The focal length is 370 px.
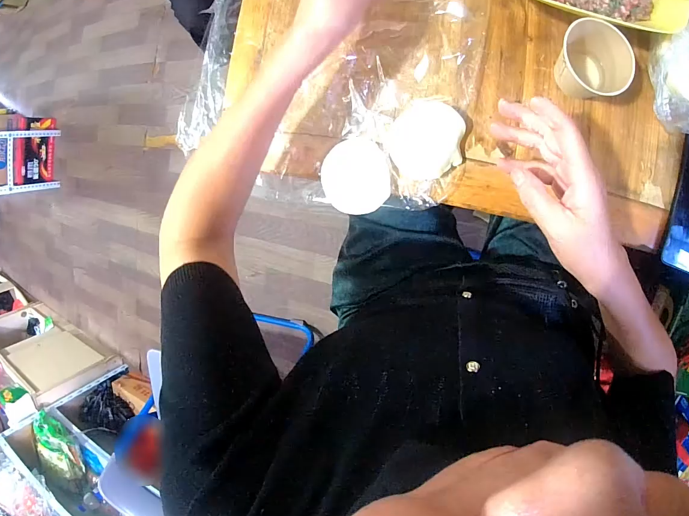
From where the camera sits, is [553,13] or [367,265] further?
[367,265]

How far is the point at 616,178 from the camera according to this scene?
0.317m

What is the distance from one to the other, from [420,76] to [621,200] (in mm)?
267

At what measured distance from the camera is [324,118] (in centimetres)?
40.6

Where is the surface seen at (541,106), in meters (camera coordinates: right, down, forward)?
(0.140, -0.105, 0.218)

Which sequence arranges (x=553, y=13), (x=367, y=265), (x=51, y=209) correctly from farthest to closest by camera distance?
(x=51, y=209) > (x=367, y=265) > (x=553, y=13)

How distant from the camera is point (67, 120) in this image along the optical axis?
1.478 meters

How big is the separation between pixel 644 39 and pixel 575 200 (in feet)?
0.921

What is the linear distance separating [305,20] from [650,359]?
1.514 feet

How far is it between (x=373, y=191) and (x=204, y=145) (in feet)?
0.603

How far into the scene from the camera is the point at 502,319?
325 mm

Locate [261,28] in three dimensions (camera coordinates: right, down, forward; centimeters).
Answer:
(-10.8, -29.9, 40.6)

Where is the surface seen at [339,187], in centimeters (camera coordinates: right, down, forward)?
(-0.5, -7.9, 40.7)

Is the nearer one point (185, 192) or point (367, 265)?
point (185, 192)

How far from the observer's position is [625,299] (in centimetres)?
24.2

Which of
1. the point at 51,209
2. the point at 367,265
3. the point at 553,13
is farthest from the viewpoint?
the point at 51,209

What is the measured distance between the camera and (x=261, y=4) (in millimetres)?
401

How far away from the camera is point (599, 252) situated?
0.226 m

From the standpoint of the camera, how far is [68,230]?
1.581 metres

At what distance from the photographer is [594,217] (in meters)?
0.218

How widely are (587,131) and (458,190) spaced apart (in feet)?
0.544

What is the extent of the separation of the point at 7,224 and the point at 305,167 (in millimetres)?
2792
